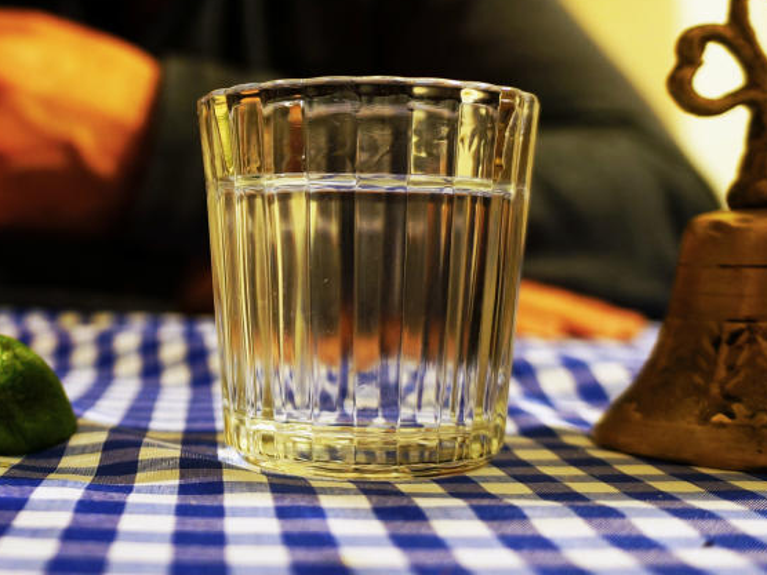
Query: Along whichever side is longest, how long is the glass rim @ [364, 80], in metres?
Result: I'd guess 0.072 metres.
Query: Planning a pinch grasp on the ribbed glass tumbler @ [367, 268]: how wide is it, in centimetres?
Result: Around 6.6 centimetres, I'd say.
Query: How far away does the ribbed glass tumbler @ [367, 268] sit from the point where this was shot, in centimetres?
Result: 27.6 centimetres, roughly.
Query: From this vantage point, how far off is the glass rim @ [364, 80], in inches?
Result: Its depth is about 10.5 inches.
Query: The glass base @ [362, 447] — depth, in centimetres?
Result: The depth is 27.4 centimetres.
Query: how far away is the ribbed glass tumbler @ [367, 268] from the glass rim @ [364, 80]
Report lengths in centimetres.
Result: Around 4.0 centimetres.
